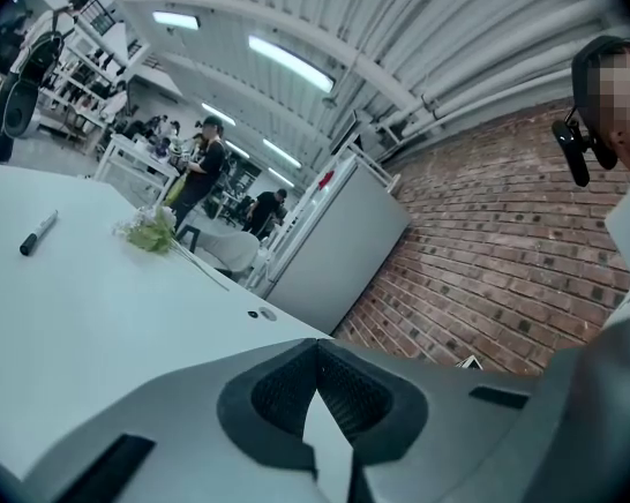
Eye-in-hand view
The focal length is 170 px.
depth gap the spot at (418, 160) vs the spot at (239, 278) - 58.6 cm.
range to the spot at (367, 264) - 104.1 cm.
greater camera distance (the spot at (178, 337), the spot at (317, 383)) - The spot at (178, 337).
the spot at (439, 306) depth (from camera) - 65.0 cm.
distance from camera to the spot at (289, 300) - 98.2 cm.
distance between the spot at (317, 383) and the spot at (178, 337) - 24.6 cm.
